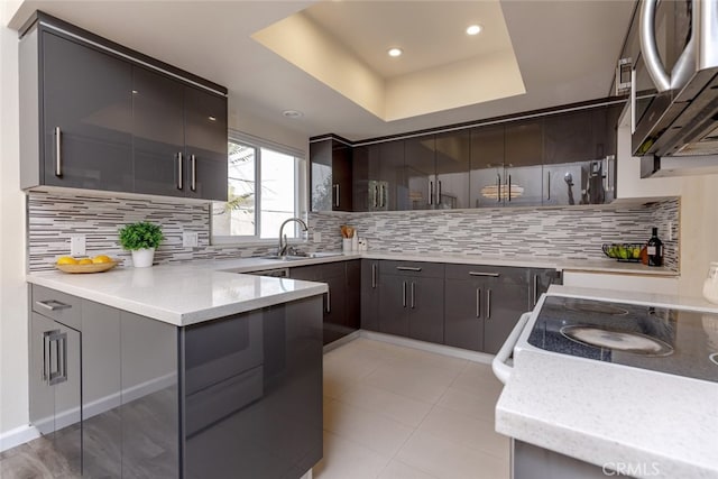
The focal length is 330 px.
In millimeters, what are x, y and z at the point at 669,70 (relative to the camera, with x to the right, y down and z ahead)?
(583, -318, 622)

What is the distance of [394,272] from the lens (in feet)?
11.0

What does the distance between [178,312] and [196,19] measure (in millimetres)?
1516

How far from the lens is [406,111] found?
10.1 ft

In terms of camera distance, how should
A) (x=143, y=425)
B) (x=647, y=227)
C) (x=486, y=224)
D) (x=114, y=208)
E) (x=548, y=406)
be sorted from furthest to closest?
(x=486, y=224) > (x=647, y=227) > (x=114, y=208) > (x=143, y=425) > (x=548, y=406)

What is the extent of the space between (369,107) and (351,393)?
7.68ft

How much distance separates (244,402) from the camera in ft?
3.88

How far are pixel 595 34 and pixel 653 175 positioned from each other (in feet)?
3.67

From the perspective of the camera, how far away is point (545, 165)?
9.44 feet

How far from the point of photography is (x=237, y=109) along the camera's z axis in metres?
2.88

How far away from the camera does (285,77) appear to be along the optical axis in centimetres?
227

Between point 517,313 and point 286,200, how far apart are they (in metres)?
2.46

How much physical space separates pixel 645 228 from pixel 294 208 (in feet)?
10.6

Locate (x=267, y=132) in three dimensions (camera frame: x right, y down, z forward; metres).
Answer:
(-0.88, -1.03, 3.20)

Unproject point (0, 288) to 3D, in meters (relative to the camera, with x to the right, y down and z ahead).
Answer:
(-1.88, 0.26, 1.74)

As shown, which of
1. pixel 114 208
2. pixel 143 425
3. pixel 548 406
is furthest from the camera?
pixel 114 208

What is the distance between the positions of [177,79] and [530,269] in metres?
2.92

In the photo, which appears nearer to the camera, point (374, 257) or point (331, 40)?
point (331, 40)

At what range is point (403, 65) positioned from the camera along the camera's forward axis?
2902mm

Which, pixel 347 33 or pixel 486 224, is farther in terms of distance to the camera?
pixel 486 224

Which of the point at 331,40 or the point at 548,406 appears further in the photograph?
the point at 331,40

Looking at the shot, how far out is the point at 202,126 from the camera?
2254 millimetres

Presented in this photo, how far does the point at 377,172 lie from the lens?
3.77 metres
